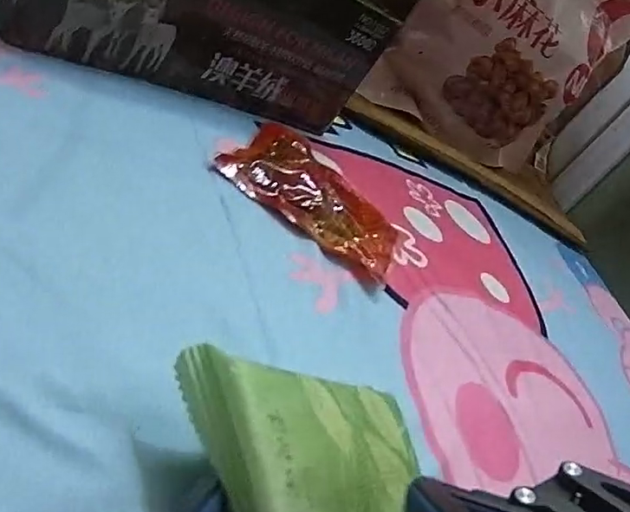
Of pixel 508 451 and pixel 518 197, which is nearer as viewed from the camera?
pixel 508 451

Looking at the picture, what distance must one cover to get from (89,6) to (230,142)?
9.5 centimetres

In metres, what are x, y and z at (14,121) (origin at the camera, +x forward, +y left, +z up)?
(0.218, 0.111, 0.052)

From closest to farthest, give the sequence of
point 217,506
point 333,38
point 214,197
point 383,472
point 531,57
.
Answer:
point 217,506 < point 383,472 < point 214,197 < point 333,38 < point 531,57

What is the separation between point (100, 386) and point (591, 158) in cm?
68.1

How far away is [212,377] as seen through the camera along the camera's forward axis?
0.138 metres

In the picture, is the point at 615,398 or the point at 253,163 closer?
the point at 253,163

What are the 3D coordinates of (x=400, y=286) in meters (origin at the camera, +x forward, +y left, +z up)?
(0.299, -0.040, -0.014)

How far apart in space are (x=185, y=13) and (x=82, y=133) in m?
0.086

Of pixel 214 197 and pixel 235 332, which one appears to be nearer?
pixel 235 332

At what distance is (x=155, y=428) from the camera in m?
0.162

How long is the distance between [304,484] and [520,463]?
15.0 cm

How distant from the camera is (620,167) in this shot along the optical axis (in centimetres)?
68.3

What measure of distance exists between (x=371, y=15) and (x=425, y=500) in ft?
0.916

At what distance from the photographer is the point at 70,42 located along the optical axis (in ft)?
0.880

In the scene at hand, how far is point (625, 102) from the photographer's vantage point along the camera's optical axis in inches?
26.76

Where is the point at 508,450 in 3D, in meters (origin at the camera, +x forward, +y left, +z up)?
(0.252, -0.081, -0.080)

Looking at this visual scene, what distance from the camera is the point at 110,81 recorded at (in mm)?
282

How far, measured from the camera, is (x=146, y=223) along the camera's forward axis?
22.3 centimetres

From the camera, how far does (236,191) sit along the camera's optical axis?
276mm

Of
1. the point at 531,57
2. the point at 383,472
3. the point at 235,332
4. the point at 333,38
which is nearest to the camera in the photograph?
the point at 383,472

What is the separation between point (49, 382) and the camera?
0.152m

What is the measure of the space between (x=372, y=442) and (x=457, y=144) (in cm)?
42.3
